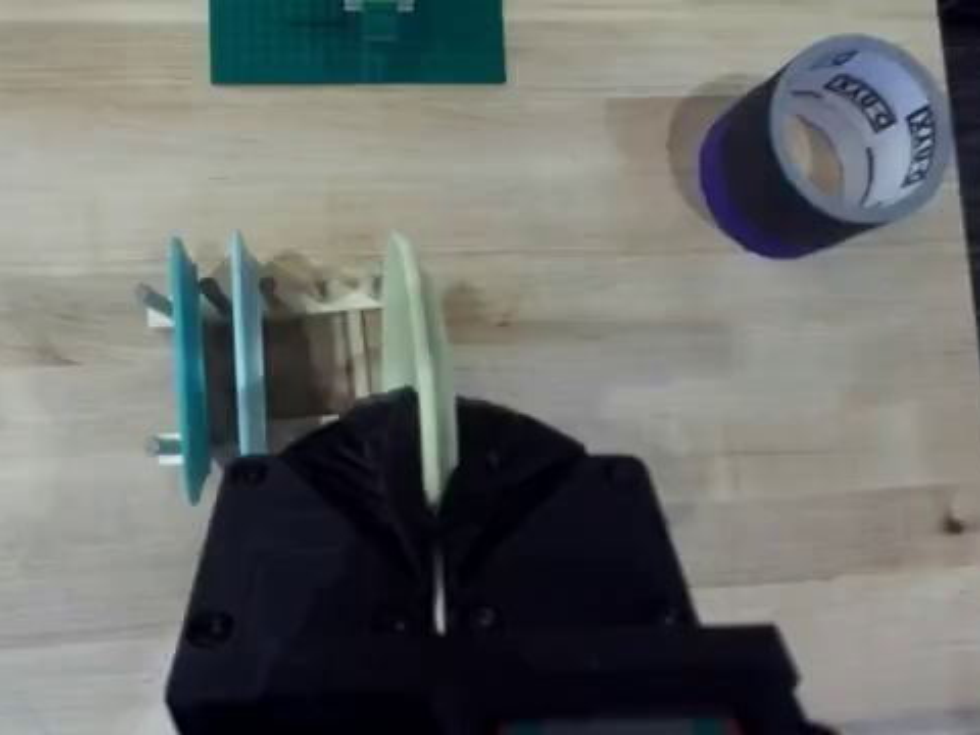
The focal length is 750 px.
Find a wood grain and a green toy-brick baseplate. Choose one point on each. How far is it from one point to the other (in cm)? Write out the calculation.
Wood grain: at (9, 139), depth ≈ 38.9 cm
Green toy-brick baseplate: at (286, 41), depth ≈ 40.7 cm
Gap across the image ≈ 15.3 cm
Depth gap = 40.7 − 38.9 = 1.8 cm
Total distance = √(gap across the image² + depth gap²) = √(15.3² + 1.8²) = 15.4 cm
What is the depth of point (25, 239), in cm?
38.4
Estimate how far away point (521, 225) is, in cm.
41.3
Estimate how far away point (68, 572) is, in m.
0.37
